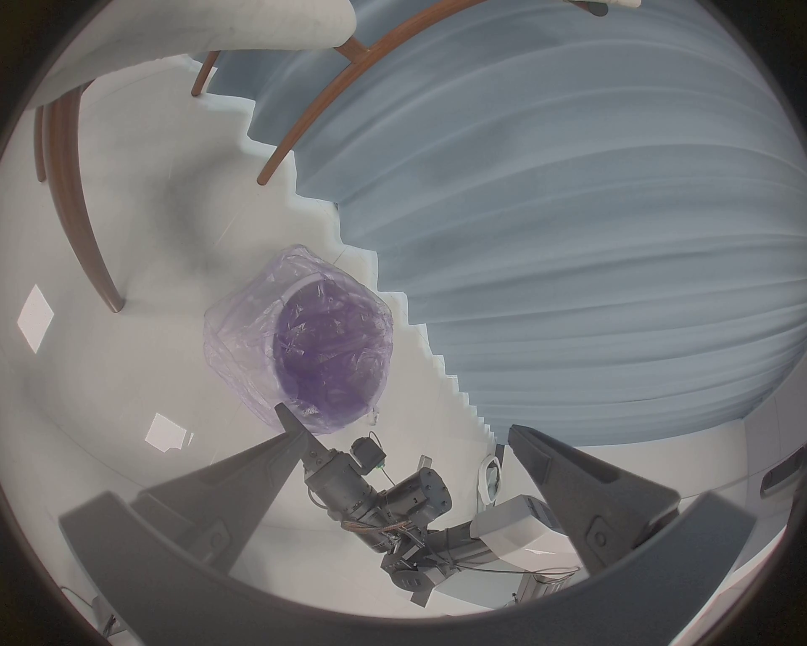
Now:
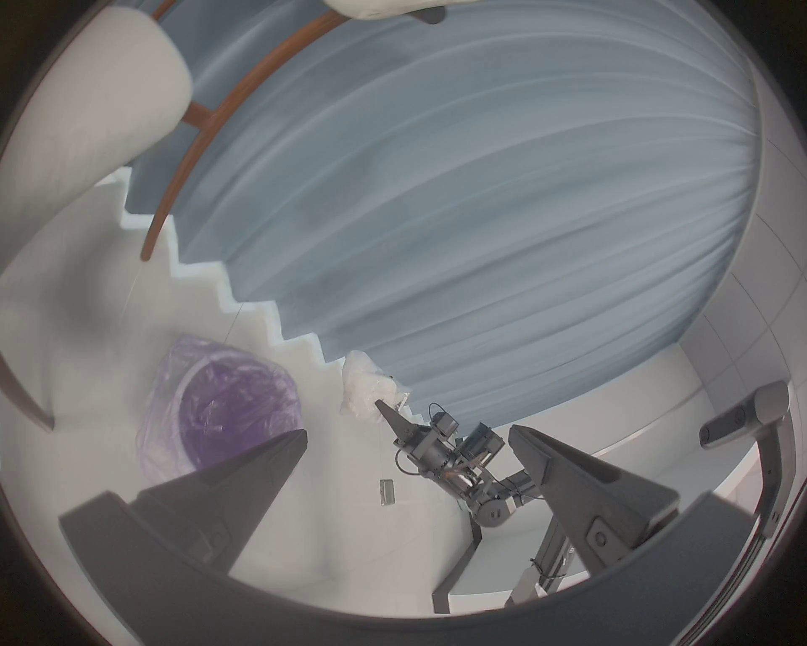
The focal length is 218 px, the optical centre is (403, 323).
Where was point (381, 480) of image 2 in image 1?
[422, 456]
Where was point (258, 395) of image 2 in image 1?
[351, 330]
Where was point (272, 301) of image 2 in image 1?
[374, 252]
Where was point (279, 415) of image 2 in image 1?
[370, 353]
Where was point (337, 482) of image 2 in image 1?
[386, 441]
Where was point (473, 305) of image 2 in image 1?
[576, 302]
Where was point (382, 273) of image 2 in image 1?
[496, 244]
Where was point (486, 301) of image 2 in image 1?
[591, 301]
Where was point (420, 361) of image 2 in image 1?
[501, 350]
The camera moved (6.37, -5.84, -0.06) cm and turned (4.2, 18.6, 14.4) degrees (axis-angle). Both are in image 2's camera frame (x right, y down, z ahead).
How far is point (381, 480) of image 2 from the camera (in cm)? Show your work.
Match in image 1: (422, 456)
Lens distortion: too large to triangulate
Estimated depth ≈ 89.1 cm
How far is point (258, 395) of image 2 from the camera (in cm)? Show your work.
Match in image 1: (351, 330)
Lens distortion: too large to triangulate
Estimated depth ≈ 36.1 cm
